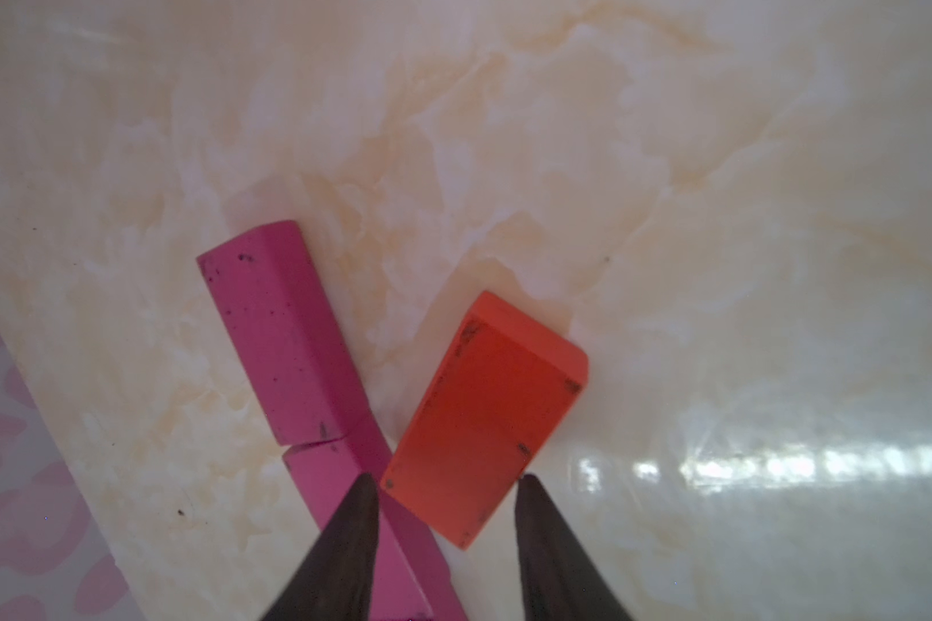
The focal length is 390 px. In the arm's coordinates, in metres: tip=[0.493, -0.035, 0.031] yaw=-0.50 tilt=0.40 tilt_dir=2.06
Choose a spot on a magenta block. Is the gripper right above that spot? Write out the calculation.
Magenta block: at (257, 270)
Where the gripper would land: (448, 491)
Error right in the image: about -0.057 m
Error up in the image: about 0.048 m
Image right, in the arm's axes = (cos(yaw), sin(yaw)) = (cos(-0.50), sin(-0.50)) = (0.878, -0.479)
Image up, in the arm's axes = (-sin(yaw), cos(yaw)) = (0.479, 0.878)
Move = error right * image right + error up * image up = -0.057 * (0.878, -0.479) + 0.048 * (0.479, 0.878) = (-0.027, 0.069) m
New position = tip + move = (0.493, -0.035) + (-0.027, 0.069) = (0.466, 0.034) m
Length of the move = sqrt((-0.027)^2 + 0.069^2) = 0.074 m
Lined up (within 0.02 m)? 0.074 >= 0.02, so no
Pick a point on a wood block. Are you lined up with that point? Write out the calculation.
Wood block: at (510, 381)
Where the gripper would land: (448, 491)
Error right in the image: about 0.014 m
Error up in the image: about 0.030 m
Image right, in the arm's axes = (cos(yaw), sin(yaw)) = (cos(-0.50), sin(-0.50)) = (0.878, -0.479)
Image up, in the arm's axes = (-sin(yaw), cos(yaw)) = (0.479, 0.878)
Move = error right * image right + error up * image up = 0.014 * (0.878, -0.479) + 0.030 * (0.479, 0.878) = (0.027, 0.020) m
New position = tip + move = (0.493, -0.035) + (0.027, 0.020) = (0.520, -0.015) m
Length of the move = sqrt(0.027^2 + 0.020^2) = 0.034 m
Lined up (within 0.02 m)? 0.034 >= 0.02, so no
